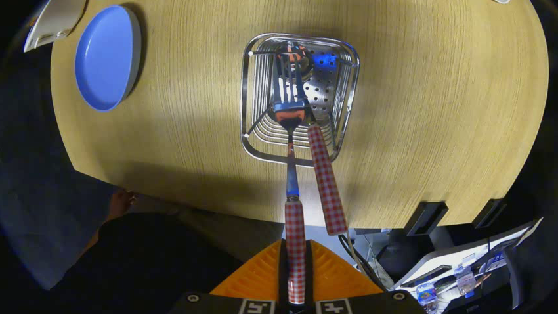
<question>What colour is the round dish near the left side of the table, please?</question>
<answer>Blue</answer>
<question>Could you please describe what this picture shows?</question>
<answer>Seen from above, a gripper with orange fingers holds a fork with a checkered handle over a metal wire basket containing another utensil, on a wooden table with a blue dish nearby.</answer>
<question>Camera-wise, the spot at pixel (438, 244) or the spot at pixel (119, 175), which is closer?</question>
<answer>The nearer one is the spot at pixel (119, 175).</answer>
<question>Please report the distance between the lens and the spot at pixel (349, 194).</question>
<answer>The spot at pixel (349, 194) sits about 30.4 cm away.</answer>
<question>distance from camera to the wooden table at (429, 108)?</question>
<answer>It's 19.9 cm away.</answer>
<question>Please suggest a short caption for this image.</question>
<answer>Gripper holding a fork over a wire basket</answer>
